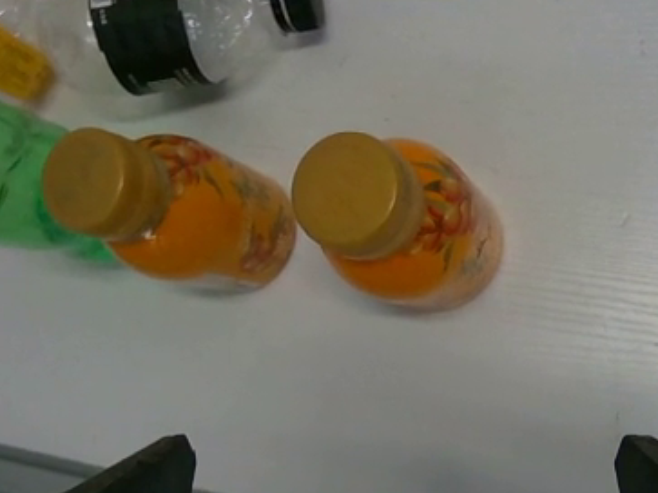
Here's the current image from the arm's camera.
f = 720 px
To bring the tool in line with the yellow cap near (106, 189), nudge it left.
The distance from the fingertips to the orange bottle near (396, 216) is ten centimetres.
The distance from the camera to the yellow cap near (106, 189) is twenty-six centimetres.
